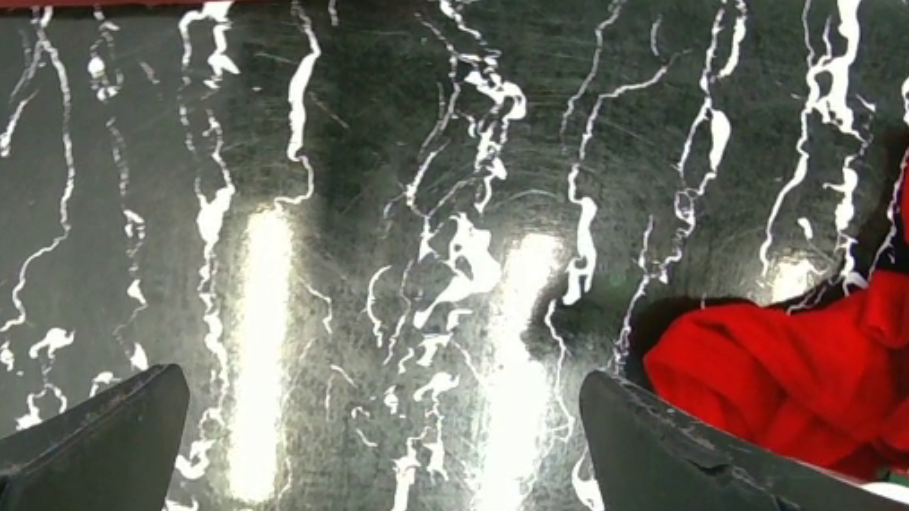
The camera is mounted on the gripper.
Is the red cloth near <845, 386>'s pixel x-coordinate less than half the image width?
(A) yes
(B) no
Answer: (B)
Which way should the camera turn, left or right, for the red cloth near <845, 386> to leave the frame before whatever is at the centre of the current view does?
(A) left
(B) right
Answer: (A)
